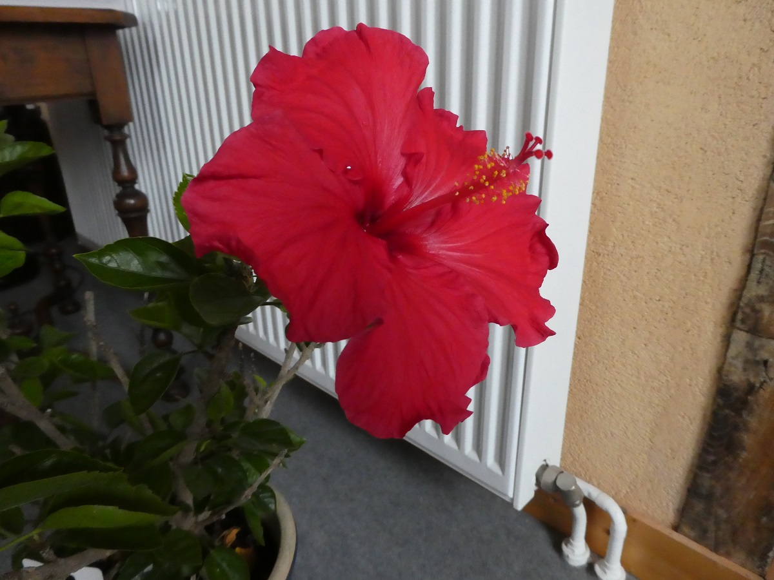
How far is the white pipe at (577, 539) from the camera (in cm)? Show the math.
Opposite edges: (571, 507), (577, 567)
Physical span ≈ 7.3 cm
Span in the image = √((577 − 571)² + (567 − 507)²) = 60 px
Focal length ≈ 540 px
Depth = focal length × physical span / span in the image = 540 × 7.3 / 60 = 65.7 cm
